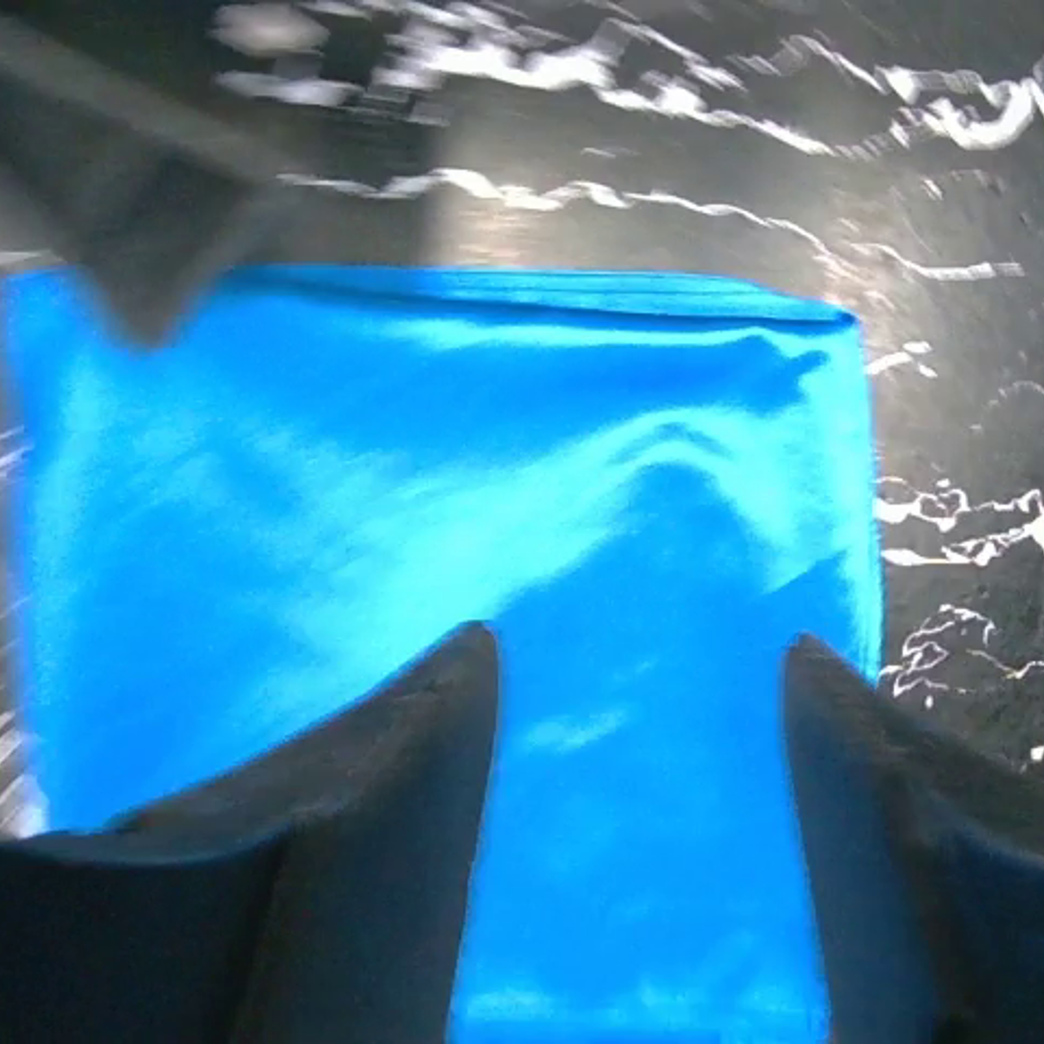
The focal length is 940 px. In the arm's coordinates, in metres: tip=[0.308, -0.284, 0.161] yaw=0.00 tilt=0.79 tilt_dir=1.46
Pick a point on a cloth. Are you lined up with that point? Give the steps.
Cloth: at (549, 455)
Spot straight below the gripper: (591, 546)
Error right in the picture ≈ -0.013 m
Error up in the picture ≈ 0.028 m
Picture right, in the arm's axes = (cos(yaw), sin(yaw)) = (cos(0.00), sin(0.00)) = (1.000, 0.000)
Picture up, in the arm's axes = (-sin(yaw), cos(yaw)) = (0.000, 1.000)
Move = error right · picture right + error up · picture up = -0.013 · (1.000, 0.000) + 0.028 · (0.000, 1.000) = (-0.013, 0.028) m
Goal = tip + move = (0.308, -0.284) + (-0.013, 0.028) = (0.295, -0.256) m
Length of the move = √((-0.013)² + 0.028²) = 0.031 m
Lined up (within 0.02 m)? 0.031 ≥ 0.02, so no
